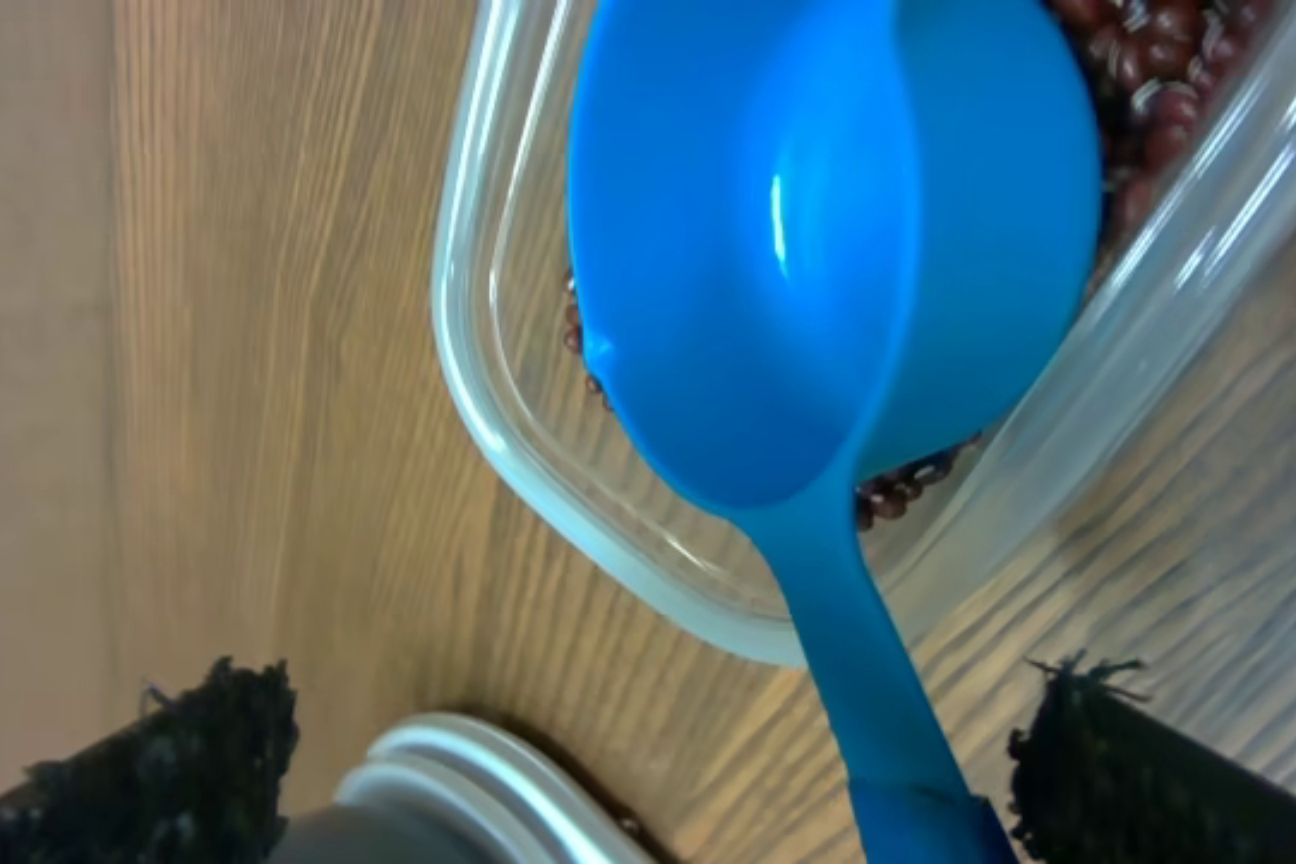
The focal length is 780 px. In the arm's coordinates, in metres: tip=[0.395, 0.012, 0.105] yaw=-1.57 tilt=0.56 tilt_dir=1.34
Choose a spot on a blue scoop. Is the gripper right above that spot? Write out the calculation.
Blue scoop: pixel (836, 152)
Going straight down, the gripper lands at: (916, 450)
Offset right in the image ≈ -0.014 m
Offset up in the image ≈ 0.068 m
Image right, in the arm's axes = (cos(yaw), sin(yaw)) = (cos(-1.57), sin(-1.57)) = (0.001, -1.000)
Image up, in the arm's axes = (-sin(yaw), cos(yaw)) = (1.000, 0.001)
Move = offset right × image right + offset up × image up = -0.014 × (0.001, -1.000) + 0.068 × (1.000, 0.001) = (0.068, 0.014) m
Target = tip + move = (0.395, 0.012) + (0.068, 0.014) = (0.463, 0.026) m
Distance to move = √(0.068² + 0.014²) = 0.069 m
Lined up (within 0.02 m)? 0.069 ≥ 0.02, so no
